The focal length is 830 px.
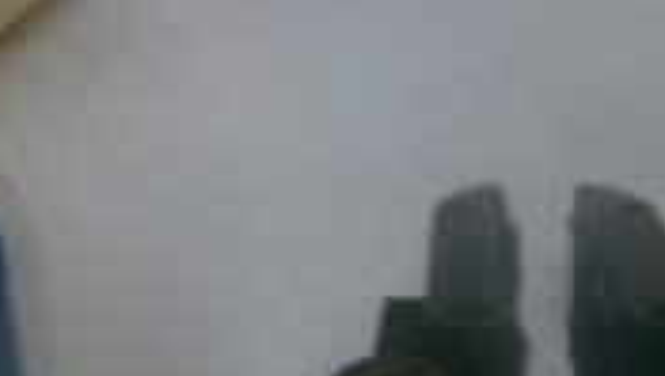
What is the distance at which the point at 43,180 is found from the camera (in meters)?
0.179

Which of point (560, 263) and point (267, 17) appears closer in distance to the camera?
point (560, 263)

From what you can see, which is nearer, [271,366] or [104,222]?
[271,366]

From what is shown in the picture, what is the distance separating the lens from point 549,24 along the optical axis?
18.0cm

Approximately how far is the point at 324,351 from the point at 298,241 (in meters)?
0.023

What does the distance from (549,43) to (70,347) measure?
114mm

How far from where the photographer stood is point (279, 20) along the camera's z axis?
0.192m

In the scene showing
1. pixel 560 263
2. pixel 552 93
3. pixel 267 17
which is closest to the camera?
pixel 560 263

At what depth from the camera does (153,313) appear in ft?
0.523

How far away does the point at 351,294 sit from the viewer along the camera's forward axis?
0.155m

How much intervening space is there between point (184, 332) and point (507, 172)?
0.224 ft

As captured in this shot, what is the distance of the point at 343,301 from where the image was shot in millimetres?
154

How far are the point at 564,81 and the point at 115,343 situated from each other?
0.103 m

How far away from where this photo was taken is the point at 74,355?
157 mm

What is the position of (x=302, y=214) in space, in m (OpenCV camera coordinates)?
(-0.005, 0.005, 0.165)

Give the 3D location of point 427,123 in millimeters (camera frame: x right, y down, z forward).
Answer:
(20, -13, 172)

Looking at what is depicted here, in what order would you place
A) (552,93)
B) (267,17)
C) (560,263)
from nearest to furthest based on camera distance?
(560,263) < (552,93) < (267,17)

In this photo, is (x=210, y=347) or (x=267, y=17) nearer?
(x=210, y=347)

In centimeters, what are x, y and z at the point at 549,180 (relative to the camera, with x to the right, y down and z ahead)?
(4.3, -0.2, 16.1)

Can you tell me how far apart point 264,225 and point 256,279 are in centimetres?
1.1

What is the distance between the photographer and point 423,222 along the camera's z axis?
160 millimetres

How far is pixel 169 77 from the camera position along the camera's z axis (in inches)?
7.39
